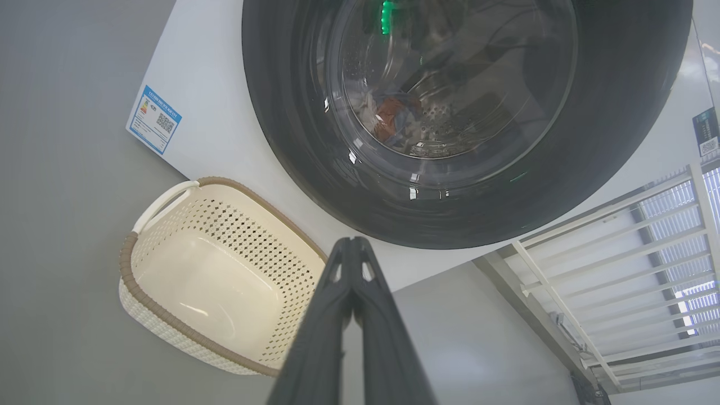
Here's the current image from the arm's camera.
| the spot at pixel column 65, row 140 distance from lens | 40.6 centimeters |
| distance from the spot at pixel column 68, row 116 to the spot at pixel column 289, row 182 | 37.9 centimeters |
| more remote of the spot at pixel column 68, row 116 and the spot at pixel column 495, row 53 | the spot at pixel column 68, row 116 |
